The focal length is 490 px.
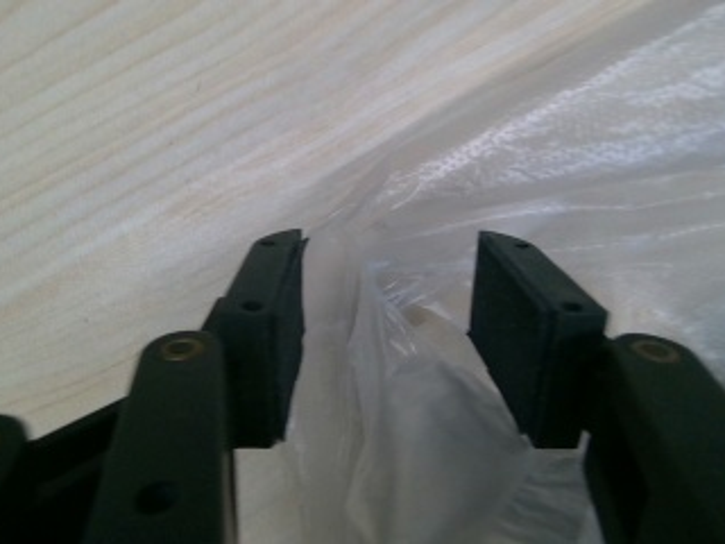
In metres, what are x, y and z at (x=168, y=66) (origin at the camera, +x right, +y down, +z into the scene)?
(-0.055, -0.058, 0.137)

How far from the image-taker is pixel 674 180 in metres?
0.13

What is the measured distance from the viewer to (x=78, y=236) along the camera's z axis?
5.29 inches

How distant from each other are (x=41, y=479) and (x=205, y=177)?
0.291ft

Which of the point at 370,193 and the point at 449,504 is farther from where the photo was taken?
the point at 370,193

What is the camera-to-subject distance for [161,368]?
69 mm

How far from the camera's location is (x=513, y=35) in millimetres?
135

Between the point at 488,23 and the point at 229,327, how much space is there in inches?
4.42

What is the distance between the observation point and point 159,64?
0.451ft

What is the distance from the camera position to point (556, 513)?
112 mm

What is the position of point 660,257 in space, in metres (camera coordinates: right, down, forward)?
(0.078, -0.004, 0.129)

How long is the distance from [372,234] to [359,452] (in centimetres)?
5.6

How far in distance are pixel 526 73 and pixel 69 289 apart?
0.14 meters

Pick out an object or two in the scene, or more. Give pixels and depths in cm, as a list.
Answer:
- plastic bag (669, 193): 13.0 cm

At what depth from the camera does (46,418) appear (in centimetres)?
13.1

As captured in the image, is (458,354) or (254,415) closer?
(254,415)

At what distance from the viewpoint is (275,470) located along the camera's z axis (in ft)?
0.42

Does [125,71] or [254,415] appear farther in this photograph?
[125,71]
